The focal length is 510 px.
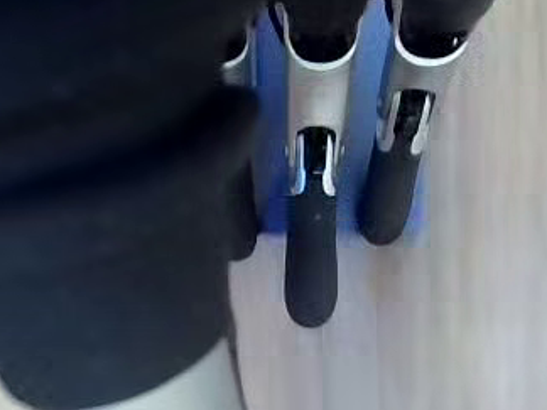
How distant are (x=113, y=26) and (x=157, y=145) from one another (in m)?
0.011

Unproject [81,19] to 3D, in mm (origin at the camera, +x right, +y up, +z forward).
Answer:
(-16, 16, 47)

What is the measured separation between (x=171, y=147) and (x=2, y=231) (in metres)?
0.018

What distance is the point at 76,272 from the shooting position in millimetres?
52

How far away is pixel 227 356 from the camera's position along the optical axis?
69mm

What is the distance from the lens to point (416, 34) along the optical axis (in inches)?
4.56

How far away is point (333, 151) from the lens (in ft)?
0.453

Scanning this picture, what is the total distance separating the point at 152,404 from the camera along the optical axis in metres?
0.059

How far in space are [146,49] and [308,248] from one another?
0.295 ft

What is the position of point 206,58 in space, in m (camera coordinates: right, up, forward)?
(-0.007, 0.015, 0.056)

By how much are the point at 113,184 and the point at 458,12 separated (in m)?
0.075

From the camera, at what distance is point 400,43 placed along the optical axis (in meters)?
0.120

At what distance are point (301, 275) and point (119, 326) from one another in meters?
0.083

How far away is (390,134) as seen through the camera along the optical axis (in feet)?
0.415

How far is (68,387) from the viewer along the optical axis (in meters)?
0.056

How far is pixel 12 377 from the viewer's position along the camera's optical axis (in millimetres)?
58

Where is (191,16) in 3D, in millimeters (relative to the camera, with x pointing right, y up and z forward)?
(-8, 18, 53)
